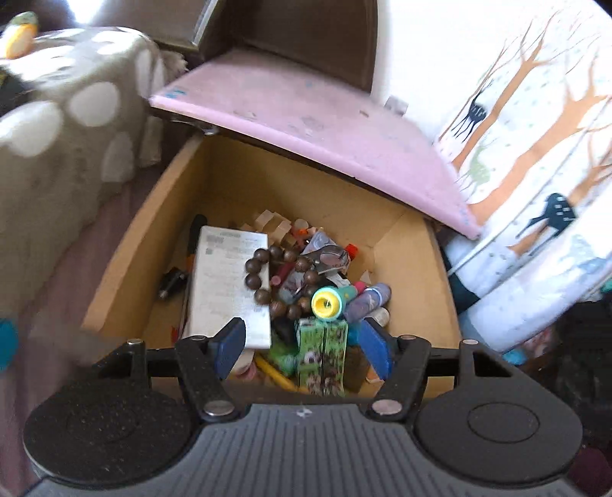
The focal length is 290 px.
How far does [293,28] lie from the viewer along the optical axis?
0.465 meters

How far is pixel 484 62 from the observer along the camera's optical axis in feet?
1.531

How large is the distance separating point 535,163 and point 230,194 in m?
0.493

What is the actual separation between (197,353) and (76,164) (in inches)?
10.87

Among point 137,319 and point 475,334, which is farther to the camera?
point 475,334

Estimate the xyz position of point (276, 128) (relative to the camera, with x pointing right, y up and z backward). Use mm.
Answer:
(-29, 140, -295)

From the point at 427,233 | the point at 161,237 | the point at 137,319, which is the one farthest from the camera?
the point at 427,233

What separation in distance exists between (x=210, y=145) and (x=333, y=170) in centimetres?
18.4

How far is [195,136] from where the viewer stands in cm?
32.2

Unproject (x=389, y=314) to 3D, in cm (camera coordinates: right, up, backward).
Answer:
(13.9, -9.5, -43.3)

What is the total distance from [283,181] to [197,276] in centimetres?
21.7

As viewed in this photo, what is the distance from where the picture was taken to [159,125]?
357mm

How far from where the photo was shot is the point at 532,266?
338mm

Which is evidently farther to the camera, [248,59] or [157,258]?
[248,59]

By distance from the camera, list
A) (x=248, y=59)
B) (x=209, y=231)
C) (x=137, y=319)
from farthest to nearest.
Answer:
(x=248, y=59), (x=209, y=231), (x=137, y=319)

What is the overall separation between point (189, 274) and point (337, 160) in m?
0.229

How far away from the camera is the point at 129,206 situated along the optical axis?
0.367 meters

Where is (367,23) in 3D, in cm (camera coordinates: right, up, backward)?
(13.6, 48.5, -44.2)

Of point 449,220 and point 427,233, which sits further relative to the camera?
point 427,233

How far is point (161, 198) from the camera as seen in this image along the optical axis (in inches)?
9.94

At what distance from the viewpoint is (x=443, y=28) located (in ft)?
1.421

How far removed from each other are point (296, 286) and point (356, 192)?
8.13 inches

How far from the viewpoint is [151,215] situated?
0.779ft
